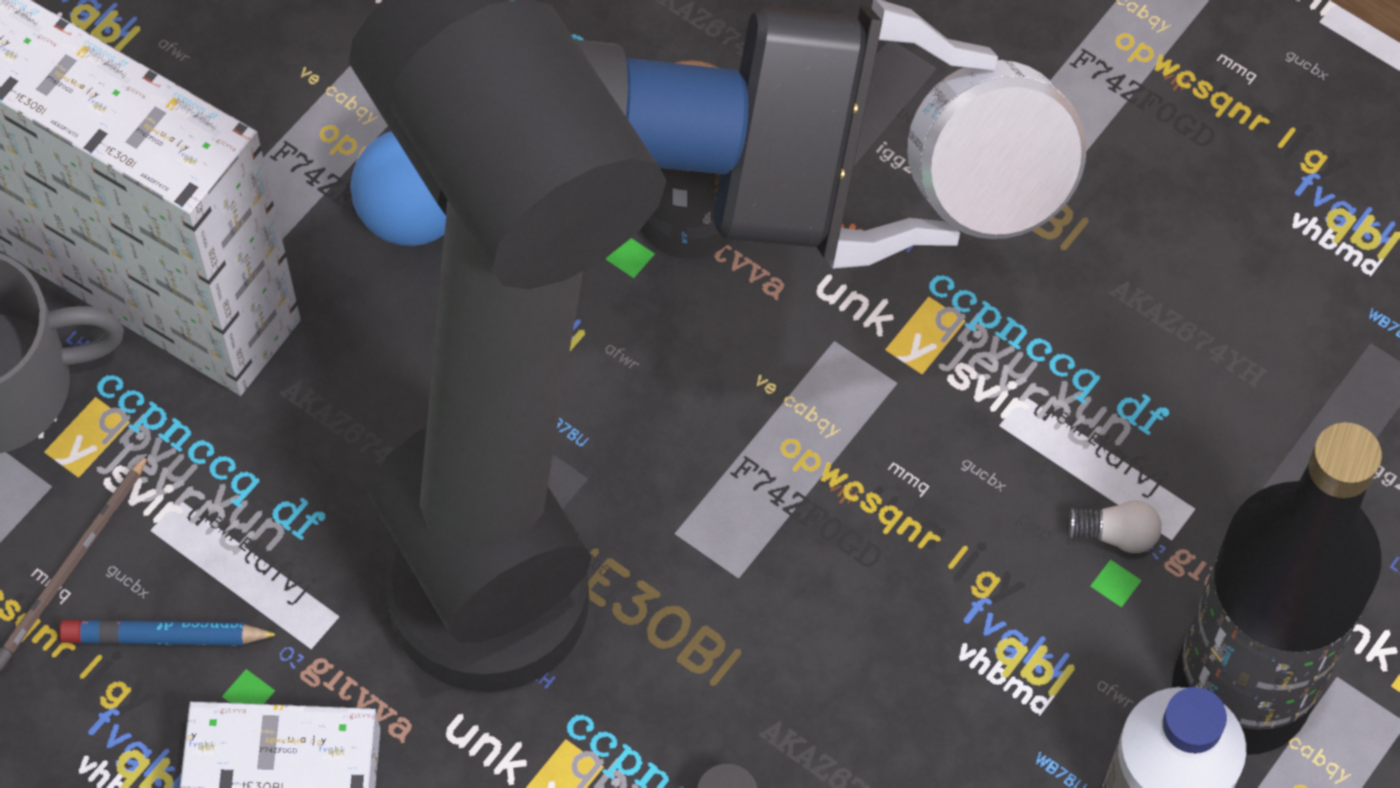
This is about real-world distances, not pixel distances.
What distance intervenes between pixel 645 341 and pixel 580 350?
1.47 inches

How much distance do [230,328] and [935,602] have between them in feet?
1.349

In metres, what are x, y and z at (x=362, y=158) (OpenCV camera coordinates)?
(-0.190, -0.133, 1.794)

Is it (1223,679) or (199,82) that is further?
(199,82)

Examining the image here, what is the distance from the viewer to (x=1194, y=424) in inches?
70.23

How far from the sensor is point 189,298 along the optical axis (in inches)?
67.06

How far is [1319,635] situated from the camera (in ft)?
5.071

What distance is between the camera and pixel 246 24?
1.896 metres

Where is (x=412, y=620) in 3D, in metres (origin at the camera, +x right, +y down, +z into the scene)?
(-0.153, 0.120, 1.691)

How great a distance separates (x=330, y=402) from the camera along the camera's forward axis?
5.860 feet

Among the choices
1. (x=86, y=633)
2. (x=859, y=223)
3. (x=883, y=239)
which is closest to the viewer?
(x=883, y=239)

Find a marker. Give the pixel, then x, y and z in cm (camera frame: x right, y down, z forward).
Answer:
(159, 632), at (-29.1, 12.8, 171.2)

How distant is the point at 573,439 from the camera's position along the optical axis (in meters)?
1.777

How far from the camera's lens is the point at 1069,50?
6.206 ft

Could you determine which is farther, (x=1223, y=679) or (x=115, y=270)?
(x=115, y=270)

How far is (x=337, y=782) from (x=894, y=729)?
0.976 ft

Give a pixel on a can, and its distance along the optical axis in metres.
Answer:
[996, 150], 1.568 metres

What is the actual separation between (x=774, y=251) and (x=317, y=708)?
1.253 ft

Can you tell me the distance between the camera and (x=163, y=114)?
5.326ft
